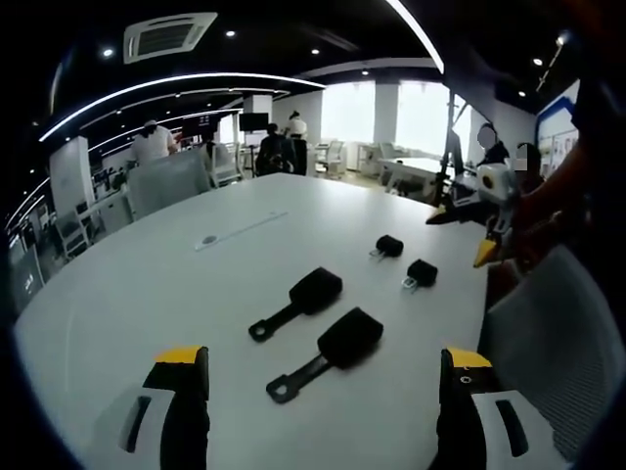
- What is the distance between the point at x=410, y=314 and the point at x=411, y=102, measured point to point in meters?
- 5.20 meters
- How far from the camera would you say the point at x=410, y=314 is in meters?
- 0.29 meters
- Tell me if the point at x=411, y=102 is nearer to the camera than 2 meters. (Y/N)
- N
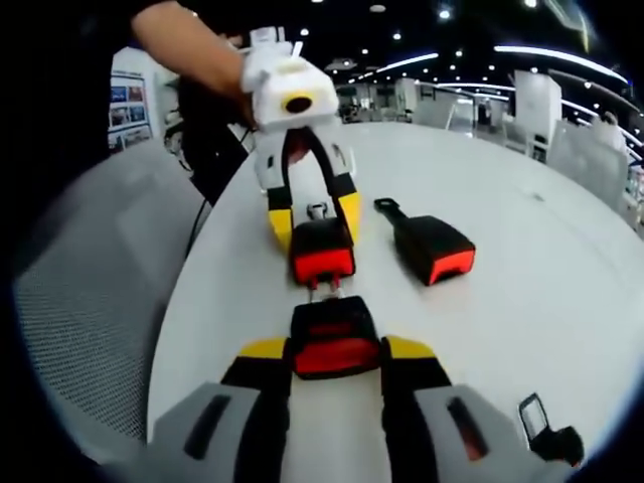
- What is the distance between the point at x=374, y=237 and the point at x=313, y=268, measured point to point in meters?
- 0.08 meters
- How far from the camera would you say the point at x=279, y=153 is in meters?
- 0.18 meters
- Tell me if the point at x=374, y=237 is nearer to the camera than 0.37 meters. (Y/N)
- Y
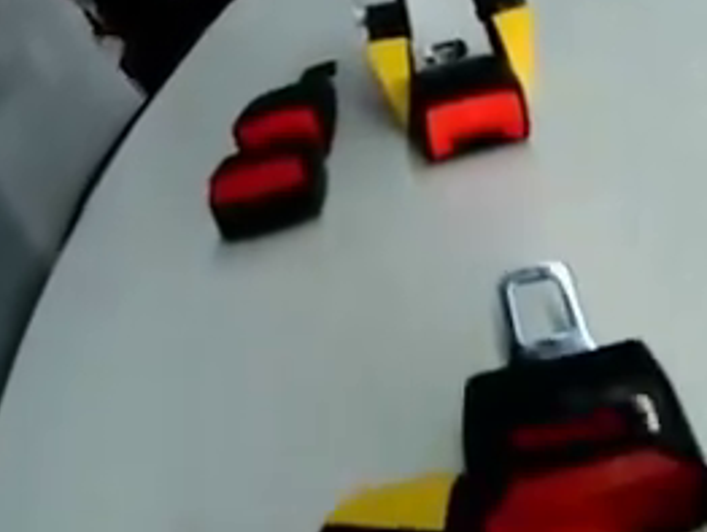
- What is the distance between the point at x=495, y=95 and the point at x=487, y=168, measured point to point in meters?
- 0.03 meters
- How far from the camera would you say the point at x=211, y=401 is in meters?
- 0.19 meters
- Tell me if the point at x=495, y=95 is nearer to the camera than 0.12 meters. (Y/N)
- N
